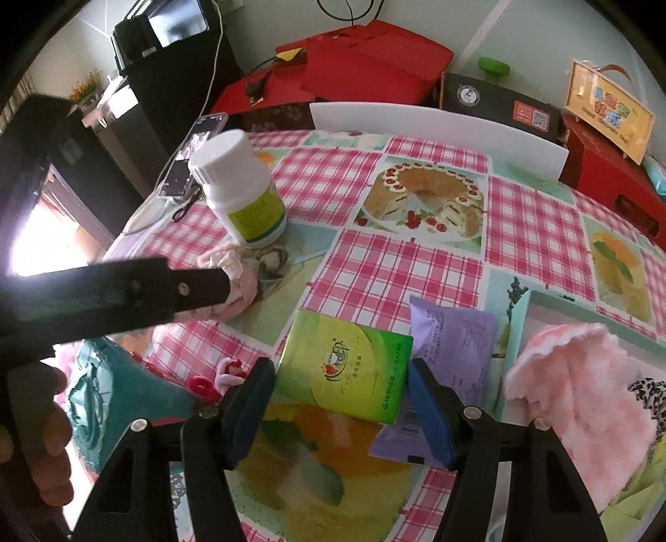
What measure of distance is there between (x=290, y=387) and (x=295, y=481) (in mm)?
75

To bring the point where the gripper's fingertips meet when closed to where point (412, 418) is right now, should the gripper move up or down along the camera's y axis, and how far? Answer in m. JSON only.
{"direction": "down", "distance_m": 0.026}

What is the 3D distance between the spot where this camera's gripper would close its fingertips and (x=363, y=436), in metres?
0.051

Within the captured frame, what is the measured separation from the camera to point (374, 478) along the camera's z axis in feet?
0.398

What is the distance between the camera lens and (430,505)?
105 mm

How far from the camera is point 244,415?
0.077 m

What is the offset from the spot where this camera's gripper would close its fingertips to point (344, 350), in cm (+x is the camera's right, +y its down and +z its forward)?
(0.2, -1.1, -1.3)

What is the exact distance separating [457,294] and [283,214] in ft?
0.526

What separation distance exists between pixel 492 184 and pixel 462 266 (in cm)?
12.1

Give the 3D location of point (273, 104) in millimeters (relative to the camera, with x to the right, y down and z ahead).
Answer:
(-120, -357, 376)

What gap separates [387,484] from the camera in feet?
0.387

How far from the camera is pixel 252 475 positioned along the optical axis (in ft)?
0.434

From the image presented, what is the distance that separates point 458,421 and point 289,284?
0.161m

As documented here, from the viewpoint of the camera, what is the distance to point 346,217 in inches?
8.88

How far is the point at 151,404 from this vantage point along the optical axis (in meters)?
0.106

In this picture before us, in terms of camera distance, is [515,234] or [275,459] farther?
[515,234]

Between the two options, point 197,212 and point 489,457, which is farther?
point 197,212

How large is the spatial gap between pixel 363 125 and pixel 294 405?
38.3 centimetres

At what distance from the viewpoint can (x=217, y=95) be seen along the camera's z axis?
17.13 inches

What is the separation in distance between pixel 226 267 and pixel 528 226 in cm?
27.5

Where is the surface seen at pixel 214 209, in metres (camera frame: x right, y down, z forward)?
(-0.098, -0.068, 0.181)

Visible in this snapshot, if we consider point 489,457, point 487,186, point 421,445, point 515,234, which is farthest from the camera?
point 487,186

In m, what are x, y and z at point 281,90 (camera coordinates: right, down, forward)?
(-0.108, -0.393, 0.370)

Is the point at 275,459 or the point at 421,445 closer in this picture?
the point at 421,445

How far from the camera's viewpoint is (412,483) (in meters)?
0.115

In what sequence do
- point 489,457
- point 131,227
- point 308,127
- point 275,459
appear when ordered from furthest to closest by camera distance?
point 308,127 > point 131,227 > point 275,459 > point 489,457

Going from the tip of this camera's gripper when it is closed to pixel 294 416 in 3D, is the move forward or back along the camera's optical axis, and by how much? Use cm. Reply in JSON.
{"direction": "forward", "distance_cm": 1.9}
